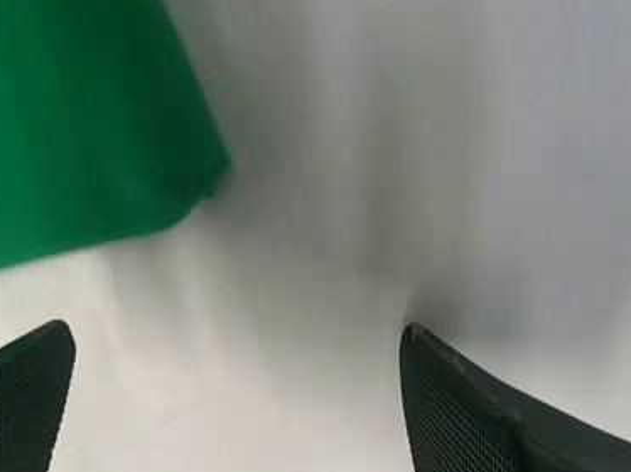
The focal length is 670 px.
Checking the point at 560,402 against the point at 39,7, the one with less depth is the point at 39,7.
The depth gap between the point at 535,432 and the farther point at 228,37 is 0.04 metres.
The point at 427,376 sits 0.12 metres from the camera.
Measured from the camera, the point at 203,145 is 0.14 metres away.
